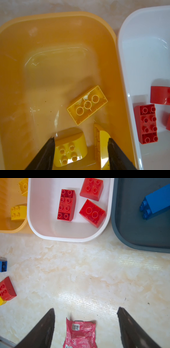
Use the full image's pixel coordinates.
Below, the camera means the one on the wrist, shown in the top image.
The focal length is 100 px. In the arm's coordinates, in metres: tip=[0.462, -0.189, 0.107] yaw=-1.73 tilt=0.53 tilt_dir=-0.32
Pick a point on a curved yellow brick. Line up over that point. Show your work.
Curved yellow brick: at (70, 149)
Going straight down, the gripper lands at: (76, 122)
Error right in the picture ~ -0.011 m
Error up in the picture ~ -0.040 m
Picture right, in the arm's axes = (cos(yaw), sin(yaw)) = (cos(-1.73), sin(-1.73)) = (-0.159, -0.987)
Picture up, in the arm's axes = (-sin(yaw), cos(yaw)) = (0.987, -0.159)
Move = error right * picture right + error up * picture up = -0.011 * (-0.159, -0.987) + (-0.040) * (0.987, -0.159) = (-0.038, 0.017) m
Goal = tip + move = (0.462, -0.189) + (-0.038, 0.017) = (0.424, -0.172) m
Distance to move = sqrt((-0.038)**2 + 0.017**2) = 0.042 m
Lined up before moving (within 0.02 m)? 0.042 >= 0.02, so no
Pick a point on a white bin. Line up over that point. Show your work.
White bin: at (156, 38)
Going straight down, the gripper lands at: (76, 122)
Error right in the picture ~ 0.164 m
Error up in the picture ~ 0.147 m
Picture right, in the arm's axes = (cos(yaw), sin(yaw)) = (cos(-1.73), sin(-1.73)) = (-0.159, -0.987)
Picture up, in the arm's axes = (-sin(yaw), cos(yaw)) = (0.987, -0.159)
Move = error right * picture right + error up * picture up = 0.164 * (-0.159, -0.987) + 0.147 * (0.987, -0.159) = (0.119, -0.185) m
Goal = tip + move = (0.462, -0.189) + (0.119, -0.185) = (0.581, -0.374) m
Distance to move = sqrt(0.119**2 + (-0.185)**2) = 0.220 m
Lined up before moving (within 0.02 m)? 0.220 >= 0.02, so no
